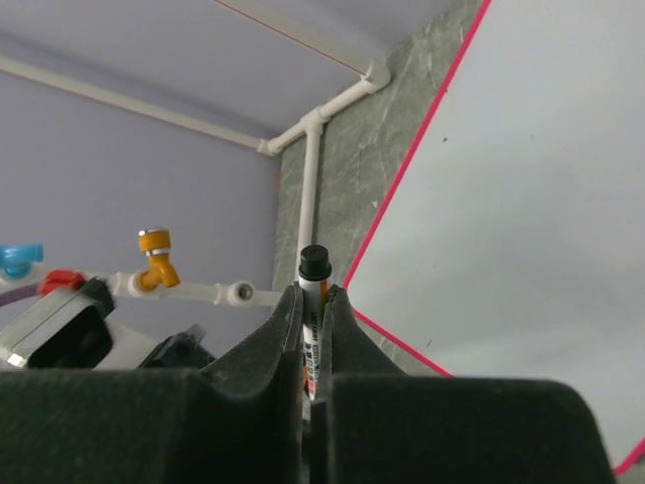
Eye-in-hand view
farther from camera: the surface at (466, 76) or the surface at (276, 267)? the surface at (276, 267)
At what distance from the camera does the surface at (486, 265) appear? 36.9 cm
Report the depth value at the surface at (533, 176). 34.2 cm
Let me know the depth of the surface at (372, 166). 72.4 cm
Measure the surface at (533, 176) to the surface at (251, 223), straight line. 70.6 cm
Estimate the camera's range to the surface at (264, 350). 8.9 cm
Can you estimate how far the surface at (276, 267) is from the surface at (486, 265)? 61.8 cm
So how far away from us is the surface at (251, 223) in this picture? 96.9 cm
